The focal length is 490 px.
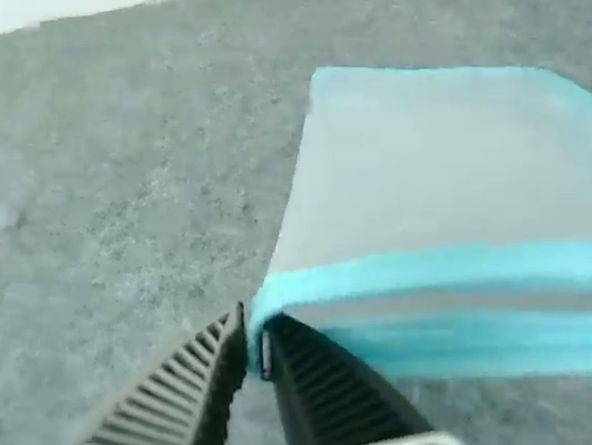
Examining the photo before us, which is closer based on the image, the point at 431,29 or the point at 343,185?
the point at 343,185

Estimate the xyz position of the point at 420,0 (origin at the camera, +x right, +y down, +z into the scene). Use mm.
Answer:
(74, -131, 294)

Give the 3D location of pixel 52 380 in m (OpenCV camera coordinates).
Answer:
(-0.098, 0.064, 0.196)

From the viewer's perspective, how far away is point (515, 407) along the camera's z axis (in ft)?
0.56

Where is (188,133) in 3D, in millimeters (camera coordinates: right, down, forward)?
(-57, -47, 259)

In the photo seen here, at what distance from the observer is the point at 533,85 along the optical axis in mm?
239

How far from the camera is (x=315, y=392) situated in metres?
0.10

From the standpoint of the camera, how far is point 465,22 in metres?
0.28

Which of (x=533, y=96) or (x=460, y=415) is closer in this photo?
(x=460, y=415)

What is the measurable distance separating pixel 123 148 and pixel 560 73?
0.23m

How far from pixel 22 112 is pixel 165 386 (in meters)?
0.25

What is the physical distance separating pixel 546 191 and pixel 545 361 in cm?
7.0

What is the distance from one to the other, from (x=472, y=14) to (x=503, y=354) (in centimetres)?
20.3

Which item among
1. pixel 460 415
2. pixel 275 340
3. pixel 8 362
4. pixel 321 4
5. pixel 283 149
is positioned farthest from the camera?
pixel 321 4

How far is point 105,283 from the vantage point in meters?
0.22

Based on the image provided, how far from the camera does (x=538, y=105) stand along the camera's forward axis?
9.04 inches

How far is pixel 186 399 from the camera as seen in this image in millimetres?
93

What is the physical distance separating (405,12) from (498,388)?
21.7 centimetres

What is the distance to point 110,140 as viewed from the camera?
26.3 centimetres

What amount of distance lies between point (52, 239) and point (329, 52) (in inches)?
6.97

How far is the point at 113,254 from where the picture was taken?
22.4 cm

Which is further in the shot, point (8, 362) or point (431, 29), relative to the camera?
point (431, 29)

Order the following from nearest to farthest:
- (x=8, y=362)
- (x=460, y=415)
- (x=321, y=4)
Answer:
(x=460, y=415) → (x=8, y=362) → (x=321, y=4)
